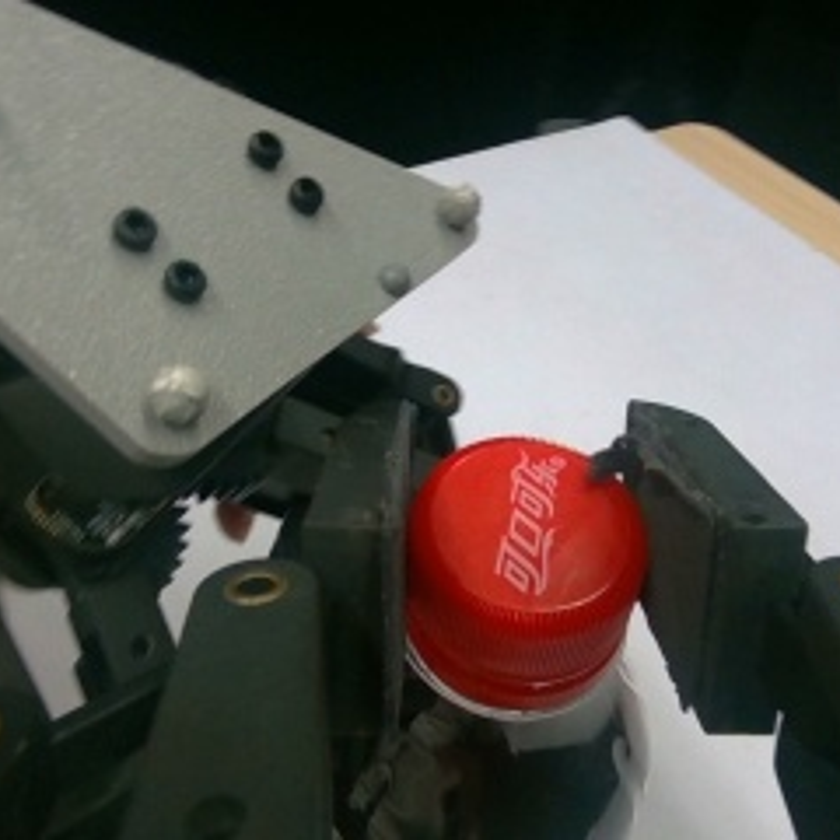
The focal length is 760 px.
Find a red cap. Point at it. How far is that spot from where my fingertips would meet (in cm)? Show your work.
Where the fingertips would meet: at (509, 477), depth ≈ 11.2 cm
Red cap: at (523, 565), depth ≈ 10.2 cm
Ahead = object depth - fingertip depth = 10.2 - 11.2 = -1.0 cm
Right of the fingertips ≈ 0.1 cm
Down from the fingertips ≈ 1.1 cm
Total distance = √(ahead² + right² + down²) = √((-1.0)² + 0.1² + 1.1²) = 1.5 cm
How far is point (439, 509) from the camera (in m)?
0.11
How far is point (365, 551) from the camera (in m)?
0.09
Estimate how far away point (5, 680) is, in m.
0.09
